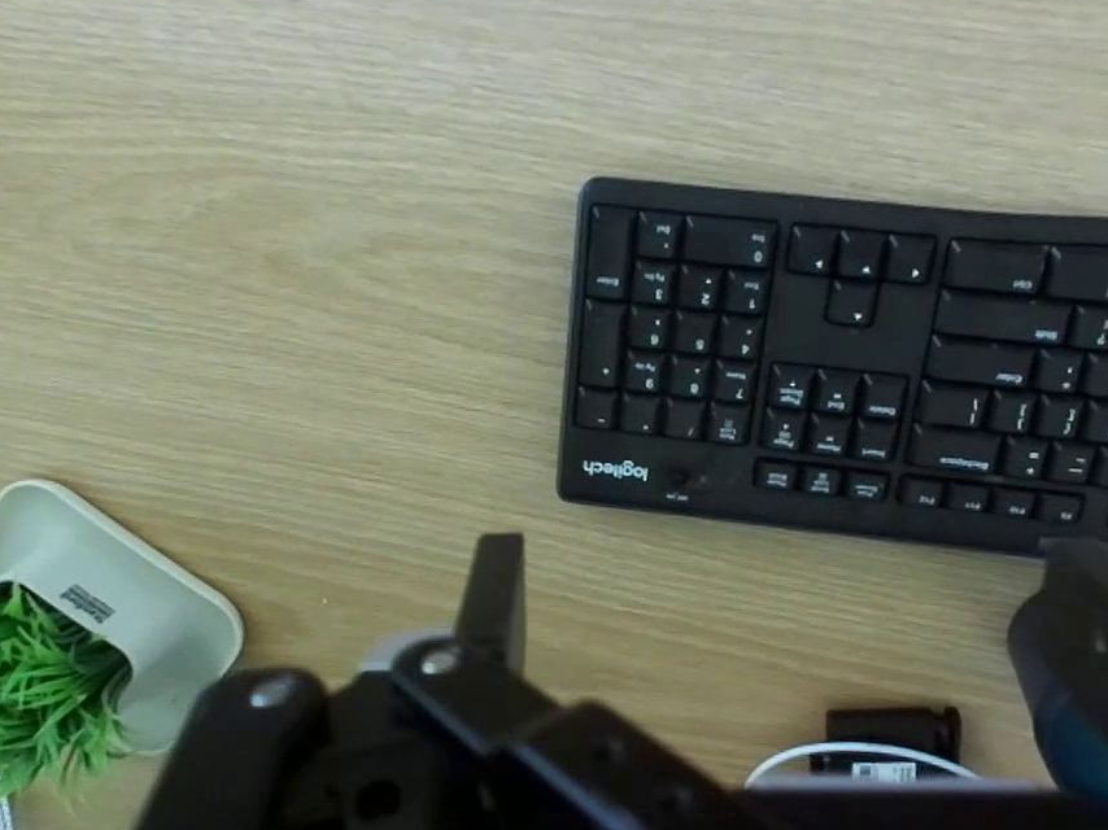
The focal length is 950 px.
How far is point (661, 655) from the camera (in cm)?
47.2
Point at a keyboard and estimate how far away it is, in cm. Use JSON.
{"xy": [919, 374], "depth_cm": 39.4}
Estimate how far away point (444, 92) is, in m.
0.40
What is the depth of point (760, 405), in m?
0.41
